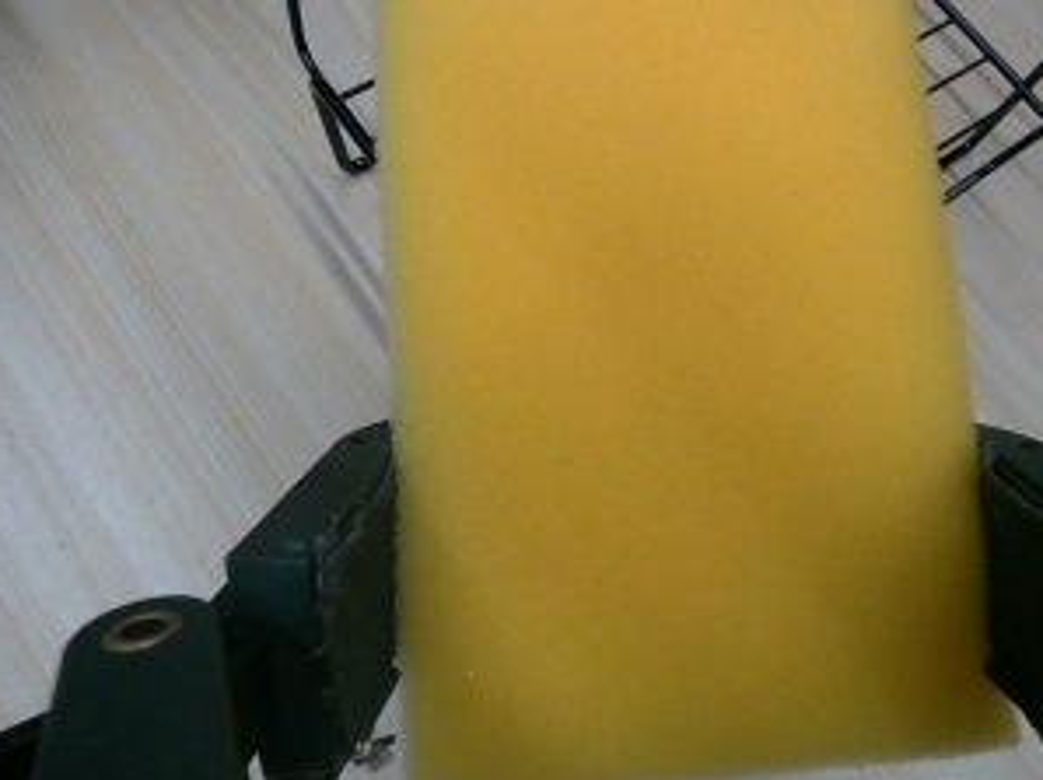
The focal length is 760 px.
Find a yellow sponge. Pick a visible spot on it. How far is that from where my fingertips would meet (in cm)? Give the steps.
Where the fingertips would meet: at (674, 463), depth ≈ 11.2 cm
Yellow sponge: at (691, 550), depth ≈ 8.4 cm
Forward = object depth - fingertip depth = 8.4 - 11.2 = -2.8 cm
Right of the fingertips ≈ 0.0 cm
Down from the fingertips ≈ 0.8 cm
Straight-line distance = √(forward² + right² + down²) = √((-2.8)² + 0.0² + 0.8²) = 2.9 cm
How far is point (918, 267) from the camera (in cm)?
8.8
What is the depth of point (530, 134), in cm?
8.8
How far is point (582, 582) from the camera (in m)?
0.084
